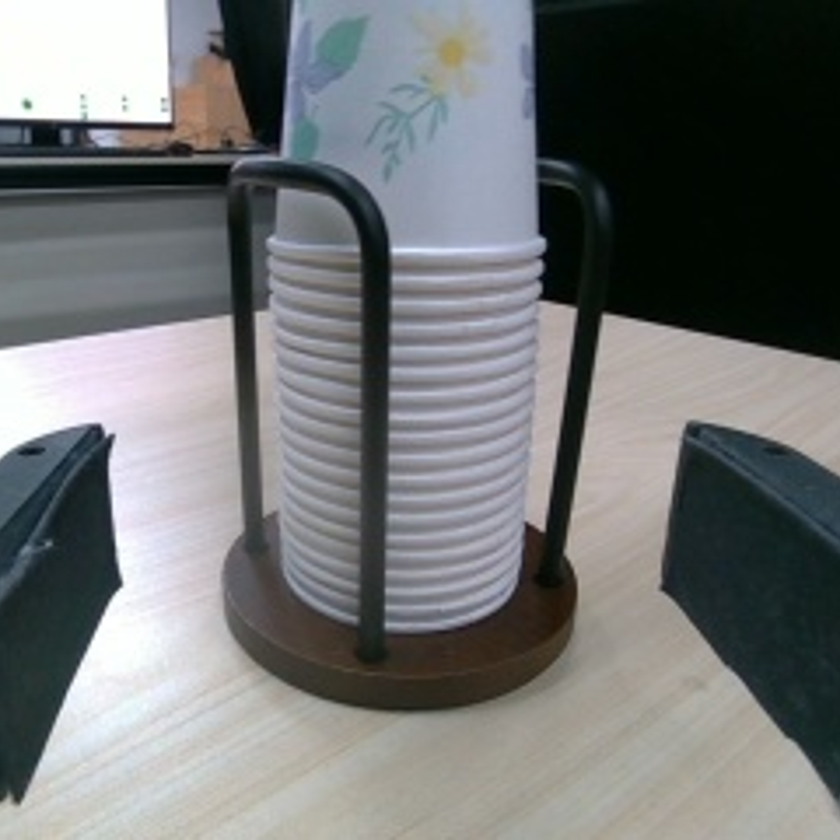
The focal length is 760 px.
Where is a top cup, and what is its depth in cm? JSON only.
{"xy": [411, 96], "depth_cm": 16.3}
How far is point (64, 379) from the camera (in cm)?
44.2
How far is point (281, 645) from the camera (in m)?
0.199
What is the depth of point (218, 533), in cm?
27.4
